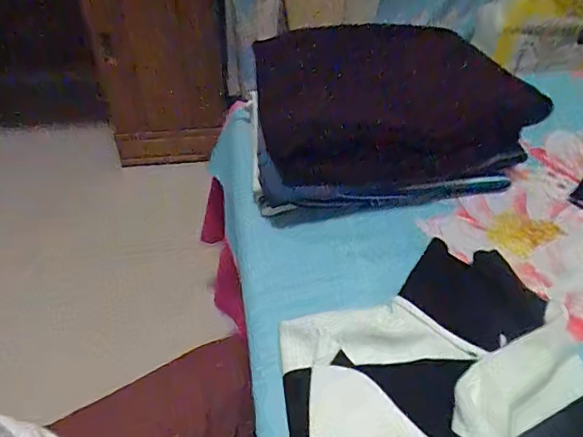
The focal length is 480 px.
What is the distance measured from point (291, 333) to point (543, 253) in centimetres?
28.1

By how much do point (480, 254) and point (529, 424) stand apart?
155 mm

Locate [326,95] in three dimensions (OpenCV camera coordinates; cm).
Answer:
(3.5, -12.5, 48.8)

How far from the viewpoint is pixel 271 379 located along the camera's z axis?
42.1 centimetres

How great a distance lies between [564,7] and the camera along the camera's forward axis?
3.752 ft

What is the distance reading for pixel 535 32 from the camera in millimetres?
1191

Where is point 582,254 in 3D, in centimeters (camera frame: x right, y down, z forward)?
(30.1, 3.7, 50.0)

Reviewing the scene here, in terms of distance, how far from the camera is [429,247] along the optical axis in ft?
1.560

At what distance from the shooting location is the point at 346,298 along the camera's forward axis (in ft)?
1.507

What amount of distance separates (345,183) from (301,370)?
21.2cm

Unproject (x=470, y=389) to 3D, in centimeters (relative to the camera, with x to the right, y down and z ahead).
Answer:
(14.3, 13.6, 38.7)

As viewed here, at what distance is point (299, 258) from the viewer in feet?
1.628

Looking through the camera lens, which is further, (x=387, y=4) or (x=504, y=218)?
(x=387, y=4)

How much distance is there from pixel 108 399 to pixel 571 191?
21.41 inches

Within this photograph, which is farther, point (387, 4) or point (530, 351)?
point (387, 4)

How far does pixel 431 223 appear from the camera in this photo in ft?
1.689

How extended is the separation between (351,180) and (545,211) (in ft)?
0.721

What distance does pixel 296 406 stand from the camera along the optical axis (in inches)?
15.39

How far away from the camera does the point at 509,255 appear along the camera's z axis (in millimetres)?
498

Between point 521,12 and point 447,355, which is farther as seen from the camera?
point 521,12

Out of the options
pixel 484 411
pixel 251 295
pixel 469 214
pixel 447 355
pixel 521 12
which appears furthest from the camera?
pixel 521 12

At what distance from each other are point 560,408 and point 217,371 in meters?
0.295

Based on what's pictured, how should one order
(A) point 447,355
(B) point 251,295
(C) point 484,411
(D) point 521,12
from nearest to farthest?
1. (C) point 484,411
2. (A) point 447,355
3. (B) point 251,295
4. (D) point 521,12
